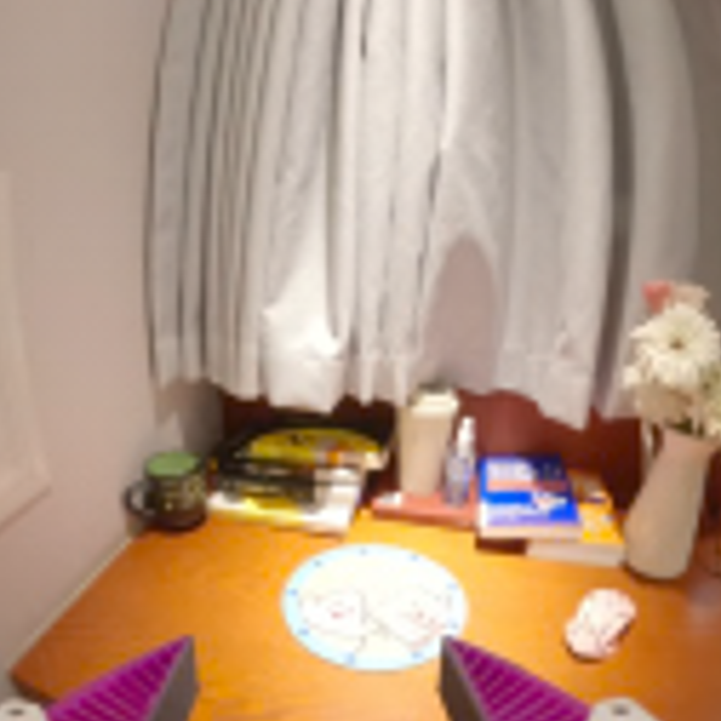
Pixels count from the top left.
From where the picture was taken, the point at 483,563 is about 61.7 centimetres away.
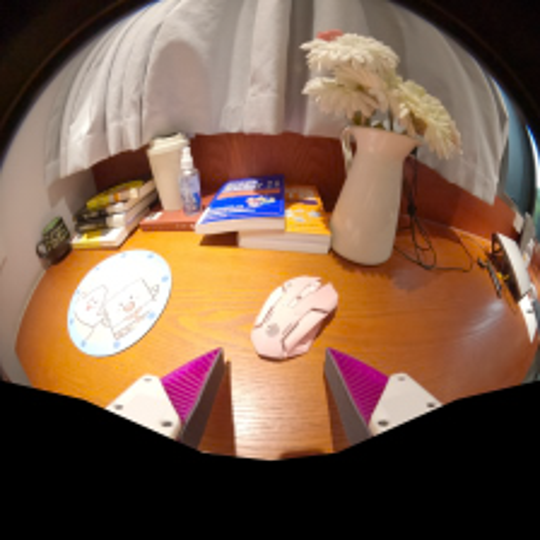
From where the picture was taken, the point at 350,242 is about 31.2 centimetres away.
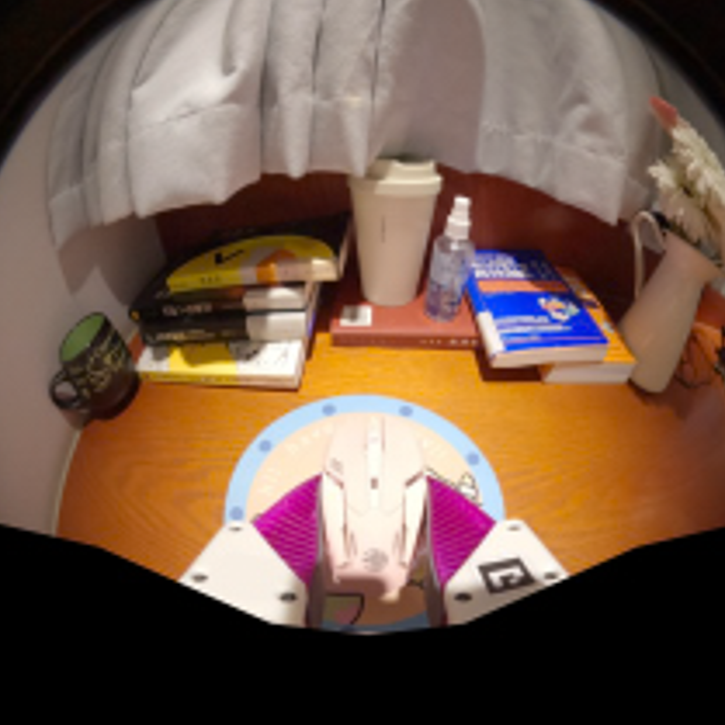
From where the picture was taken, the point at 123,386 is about 26.0 centimetres away.
